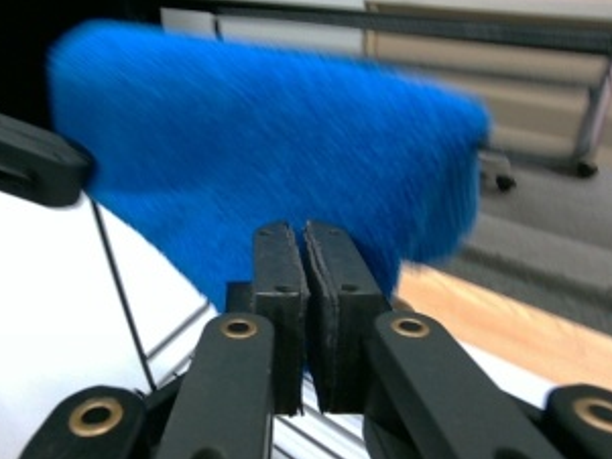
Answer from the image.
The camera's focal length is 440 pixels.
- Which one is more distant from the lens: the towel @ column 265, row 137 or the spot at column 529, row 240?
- the spot at column 529, row 240
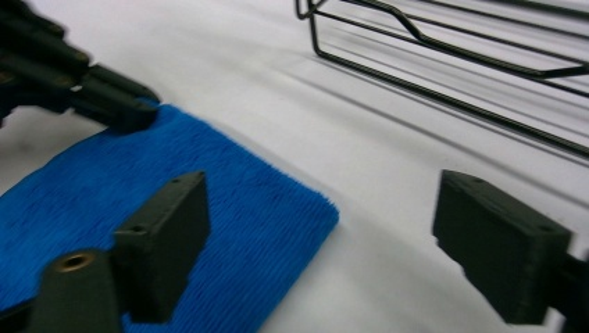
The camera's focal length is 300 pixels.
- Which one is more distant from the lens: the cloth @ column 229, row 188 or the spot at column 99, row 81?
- the spot at column 99, row 81
